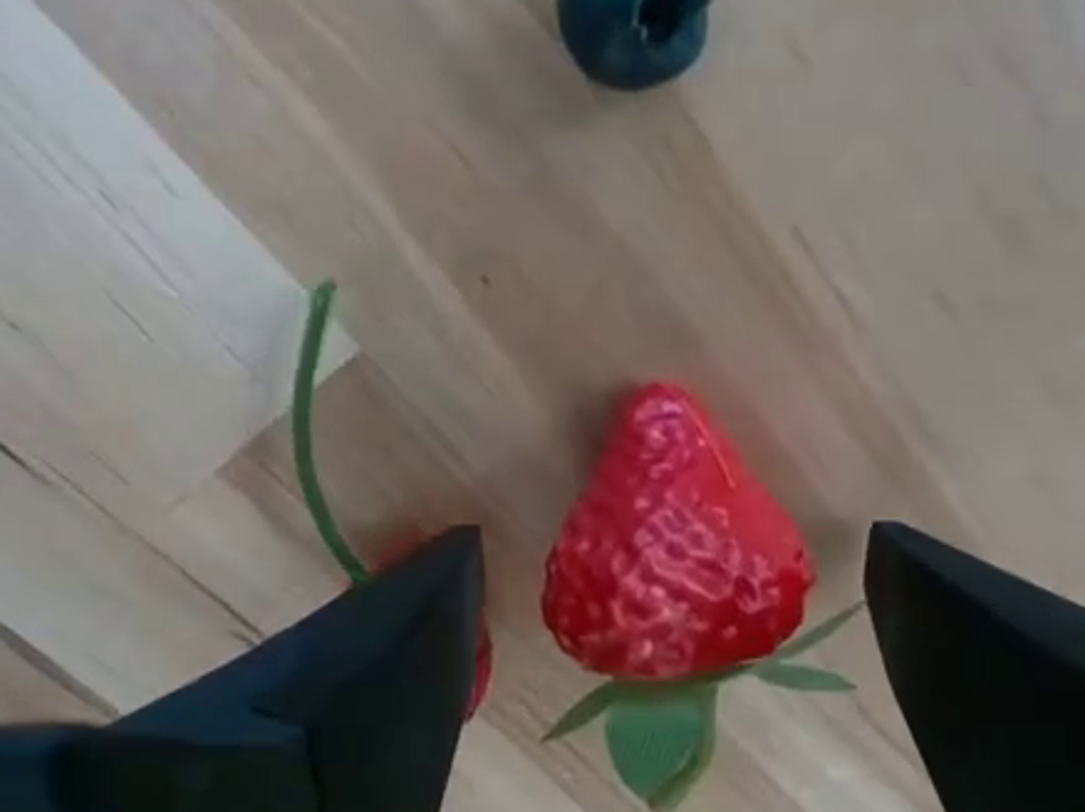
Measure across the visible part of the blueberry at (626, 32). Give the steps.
Real size: about 1.4 cm
Opposite edges: (561, 32), (704, 32)
Size in the image = 704 - 561 = 143 px
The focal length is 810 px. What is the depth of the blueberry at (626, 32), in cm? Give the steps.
Depth = focal length * real size / size in the image = 810 * 1.4 / 143 = 7.9 cm
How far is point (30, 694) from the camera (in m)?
0.143
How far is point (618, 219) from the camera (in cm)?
9.5
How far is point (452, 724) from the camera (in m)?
0.091
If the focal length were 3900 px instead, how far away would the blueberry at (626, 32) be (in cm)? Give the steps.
Depth = focal length * real size / size in the image = 3900 * 1.4 / 143 = 38.2 cm
